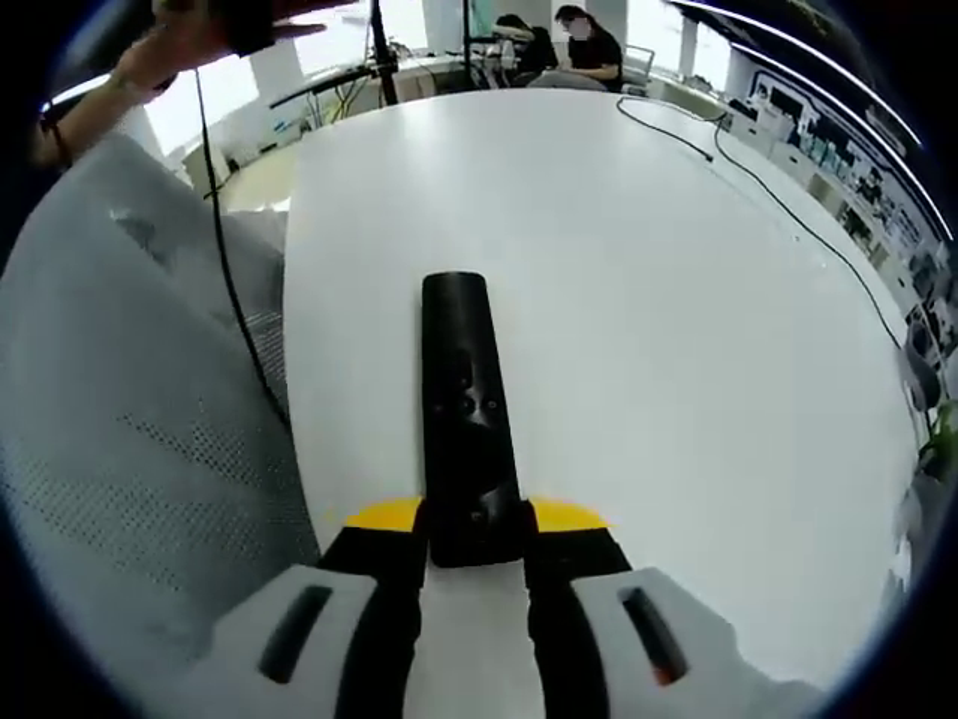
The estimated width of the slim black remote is 3.6 cm.
